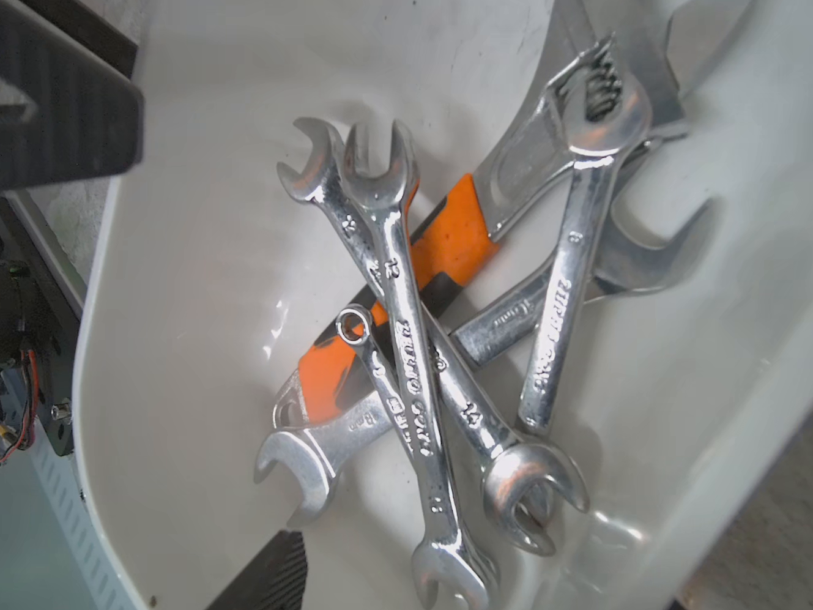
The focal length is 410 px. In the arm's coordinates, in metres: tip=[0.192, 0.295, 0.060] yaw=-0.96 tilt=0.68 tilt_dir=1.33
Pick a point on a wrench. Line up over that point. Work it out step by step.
Wrench: at (519, 461)
Spot straight below the gripper: (491, 500)
Error right in the image ~ 0.007 m
Error up in the image ~ 0.011 m
Image right, in the arm's axes = (cos(yaw), sin(yaw)) = (cos(-0.96), sin(-0.96)) = (0.574, -0.819)
Image up, in the arm's axes = (-sin(yaw), cos(yaw)) = (0.819, 0.574)
Move = error right * image right + error up * image up = 0.007 * (0.574, -0.819) + 0.011 * (0.819, 0.574) = (0.013, 0.001) m
Target = tip + move = (0.192, 0.295) + (0.013, 0.001) = (0.205, 0.296) m
Length of the move = sqrt(0.013**2 + 0.001**2) = 0.013 m
Lined up before the move (within 0.02 m)? 0.013 < 0.02, so yes
